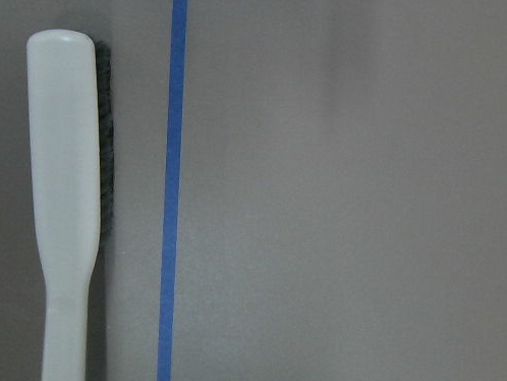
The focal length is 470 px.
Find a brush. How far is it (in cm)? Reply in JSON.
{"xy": [68, 67], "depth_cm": 28.1}
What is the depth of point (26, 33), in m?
0.314
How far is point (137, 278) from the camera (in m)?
0.337
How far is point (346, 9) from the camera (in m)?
0.332
